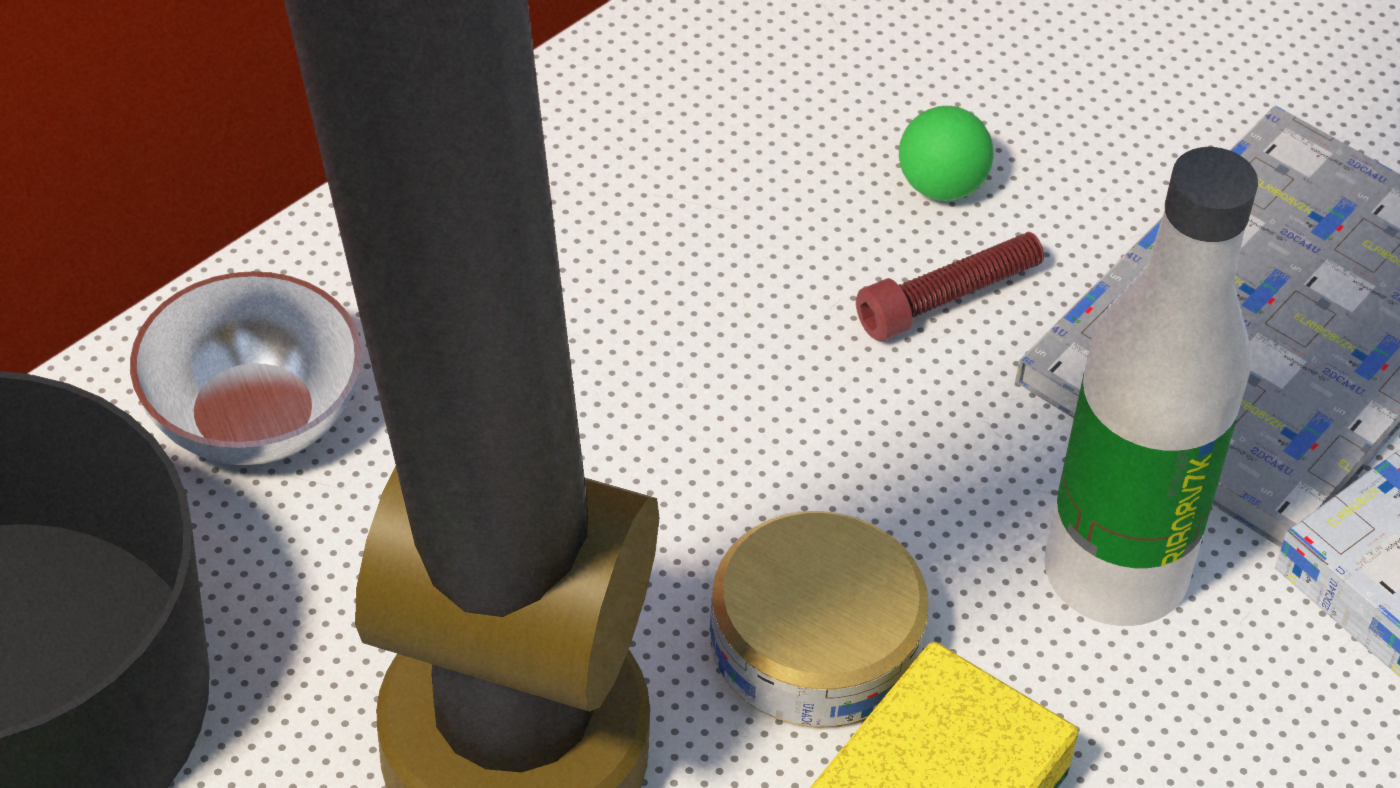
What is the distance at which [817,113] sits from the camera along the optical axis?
1341mm

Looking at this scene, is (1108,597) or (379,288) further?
(1108,597)

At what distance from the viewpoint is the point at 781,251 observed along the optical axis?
1.285m

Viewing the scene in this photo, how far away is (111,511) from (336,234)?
19.3 centimetres

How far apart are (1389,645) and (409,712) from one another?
0.389 meters

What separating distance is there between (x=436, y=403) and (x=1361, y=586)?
1.489 feet

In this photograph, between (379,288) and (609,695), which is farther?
(609,695)

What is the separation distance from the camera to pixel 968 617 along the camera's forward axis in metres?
1.163

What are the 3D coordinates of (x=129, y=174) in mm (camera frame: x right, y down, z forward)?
(-313, -121, 1581)

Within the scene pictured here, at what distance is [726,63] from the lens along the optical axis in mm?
1360

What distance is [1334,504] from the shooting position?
3.844 feet

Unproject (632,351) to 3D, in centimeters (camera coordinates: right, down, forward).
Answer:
(-2.9, -1.8, 124.5)

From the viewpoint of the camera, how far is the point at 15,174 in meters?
1.512

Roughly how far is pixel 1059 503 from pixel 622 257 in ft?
0.807

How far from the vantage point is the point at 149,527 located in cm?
113.4

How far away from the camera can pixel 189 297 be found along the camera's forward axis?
1210 mm

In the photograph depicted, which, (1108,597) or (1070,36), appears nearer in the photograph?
(1108,597)
